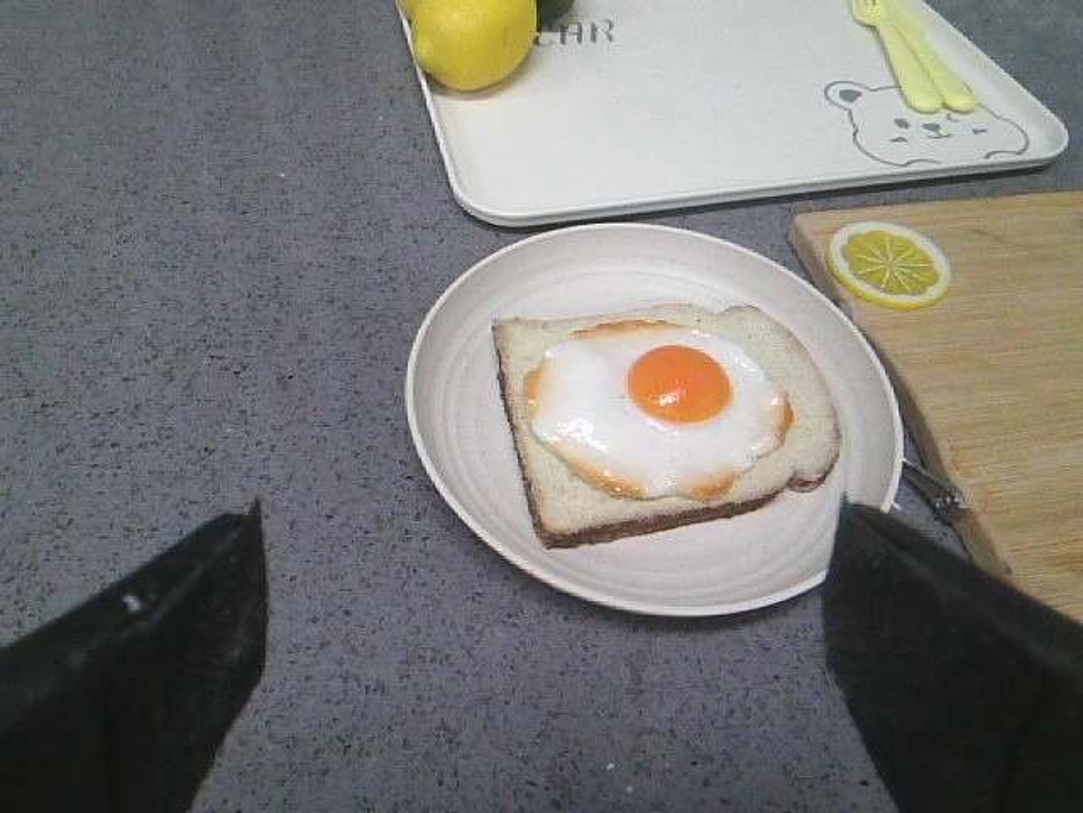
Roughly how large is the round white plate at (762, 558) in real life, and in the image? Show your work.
Real size ≈ 19.5 cm
Edges: (415, 340), (891, 499)
Size in pixels = √((891 − 415)² + (499 − 340)²) = 502 px
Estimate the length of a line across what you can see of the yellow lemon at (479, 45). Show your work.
Real size ≈ 7.0 cm
Edges: (413, 45), (530, 45)
Size in pixels = 530 − 413 = 117 px
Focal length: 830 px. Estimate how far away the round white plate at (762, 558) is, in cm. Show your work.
Distance = focal length × real size ÷ size in pixels = 830 × 19.5 ÷ 502 = 32.2 cm
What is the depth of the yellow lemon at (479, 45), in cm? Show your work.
Distance = focal length × real size ÷ size in pixels = 830 × 7.0 ÷ 117 = 49.7 cm
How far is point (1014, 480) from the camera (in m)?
0.33
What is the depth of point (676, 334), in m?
0.35
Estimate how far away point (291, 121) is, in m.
0.48
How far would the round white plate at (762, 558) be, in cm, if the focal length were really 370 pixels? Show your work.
Distance = focal length × real size ÷ size in pixels = 370 × 19.5 ÷ 502 = 14.4 cm
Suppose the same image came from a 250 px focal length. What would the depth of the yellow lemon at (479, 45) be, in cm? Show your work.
Distance = focal length × real size ÷ size in pixels = 250 × 7.0 ÷ 117 = 15.0 cm
